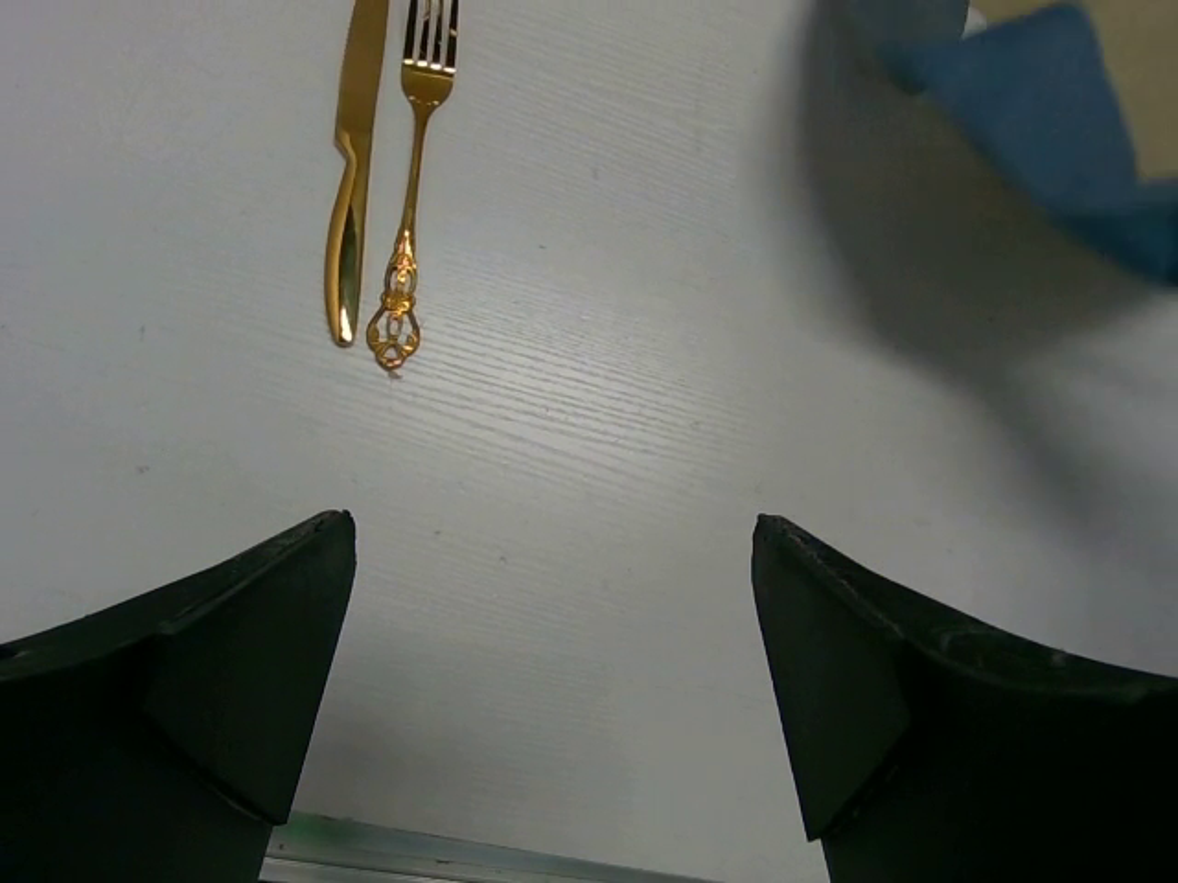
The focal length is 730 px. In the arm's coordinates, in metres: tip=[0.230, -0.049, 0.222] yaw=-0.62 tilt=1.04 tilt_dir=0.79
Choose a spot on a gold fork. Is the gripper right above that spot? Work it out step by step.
Gold fork: at (416, 166)
Going straight down, the gripper lands at: (453, 540)
Offset right in the picture ~ -0.025 m
Offset up in the picture ~ 0.188 m
Picture right, in the arm's axes = (cos(yaw), sin(yaw)) = (cos(-0.62), sin(-0.62)) = (0.814, -0.581)
Picture up, in the arm's axes = (-sin(yaw), cos(yaw)) = (0.581, 0.814)
Move = offset right * picture right + offset up * picture up = -0.025 * (0.814, -0.581) + 0.188 * (0.581, 0.814) = (0.089, 0.168) m
New position = tip + move = (0.230, -0.049) + (0.089, 0.168) = (0.319, 0.119) m
Length of the move = sqrt(0.089**2 + 0.168**2) = 0.190 m
Lined up (within 0.02 m)? 0.190 >= 0.02, so no
